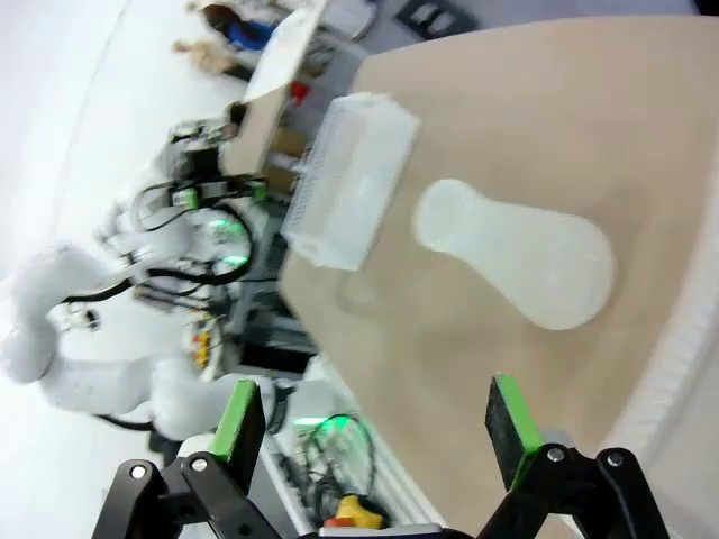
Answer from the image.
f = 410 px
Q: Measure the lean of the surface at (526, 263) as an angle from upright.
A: Around 6°.
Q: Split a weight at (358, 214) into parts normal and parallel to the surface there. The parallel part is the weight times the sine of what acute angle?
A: Around 84°.
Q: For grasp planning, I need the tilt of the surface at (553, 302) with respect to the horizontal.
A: Around 72°.
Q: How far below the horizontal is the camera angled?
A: Around 30°.
